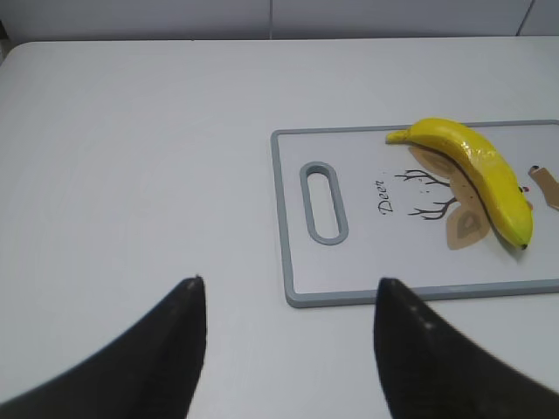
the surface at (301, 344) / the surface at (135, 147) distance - 30 cm
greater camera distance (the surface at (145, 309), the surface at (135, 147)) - The surface at (135, 147)
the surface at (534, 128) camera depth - 53 cm
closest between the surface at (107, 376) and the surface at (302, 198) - The surface at (107, 376)
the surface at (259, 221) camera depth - 44 cm
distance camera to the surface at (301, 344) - 35 cm
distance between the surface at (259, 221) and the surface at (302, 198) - 5 cm
